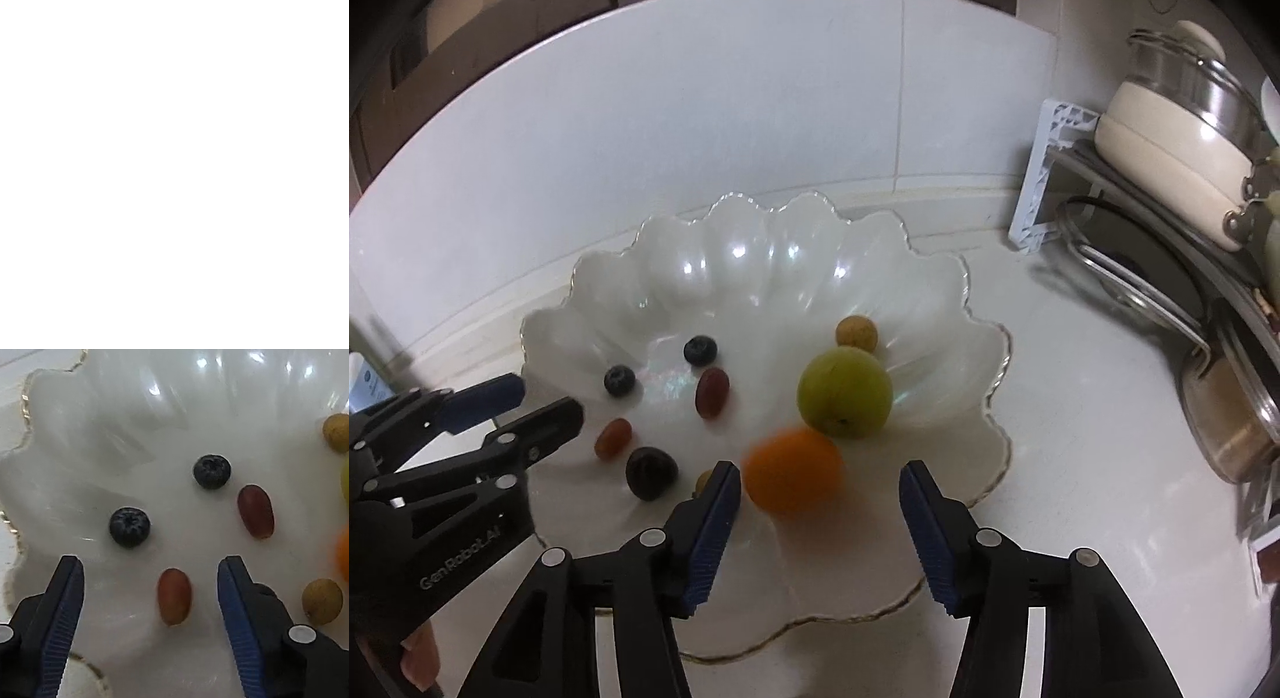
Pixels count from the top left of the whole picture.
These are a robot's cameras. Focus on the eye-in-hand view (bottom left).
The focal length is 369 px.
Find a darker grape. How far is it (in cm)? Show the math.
Location: (255, 511)
Edge pixels: (249, 485), (263, 539)
Size in pixels = √((263 - 249)² + (539 - 485)²) = 56 px
Physical size ≈ 3.2 cm
Distance from the camera = focal length · physical size / size in pixels = 369 · 3.2 / 56 = 21.1 cm
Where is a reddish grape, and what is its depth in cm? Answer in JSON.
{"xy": [174, 595], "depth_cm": 16.8}
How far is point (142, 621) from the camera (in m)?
0.163
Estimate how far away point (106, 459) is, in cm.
22.0
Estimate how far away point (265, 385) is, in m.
0.258
